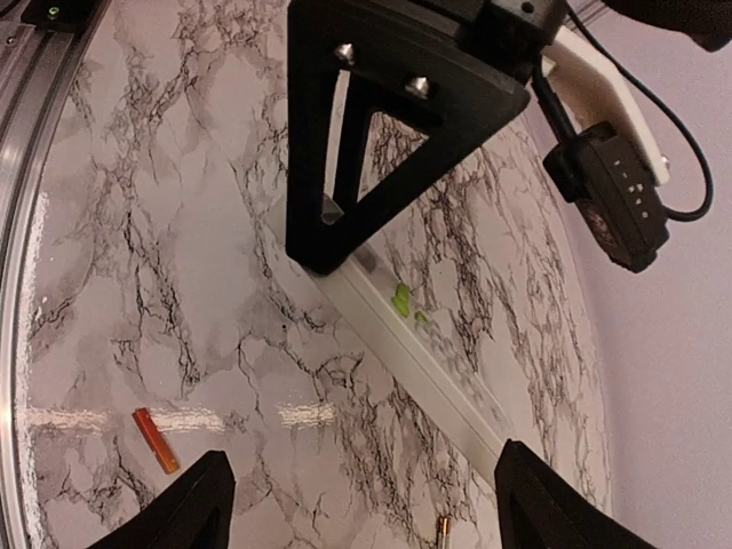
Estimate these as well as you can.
the yellowish-gold battery located at column 442, row 528 vertical displacement from gripper boresight, wrist camera (inches): 10 down
nearest to tool tip (the remote located at column 423, row 355 vs the orange-copper battery located at column 154, row 440): remote
